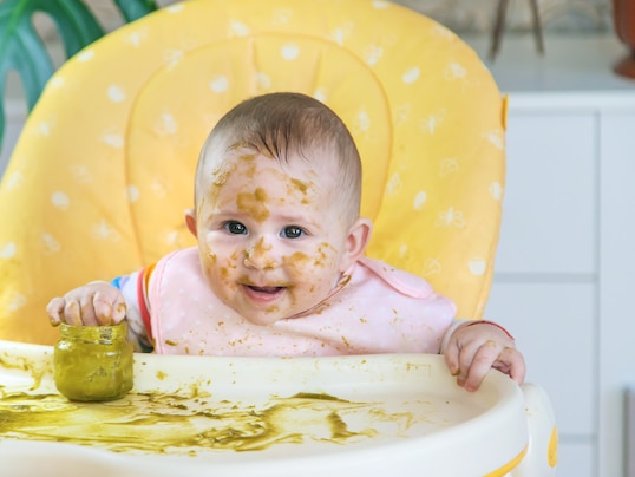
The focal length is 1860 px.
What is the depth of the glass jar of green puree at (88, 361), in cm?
129.2
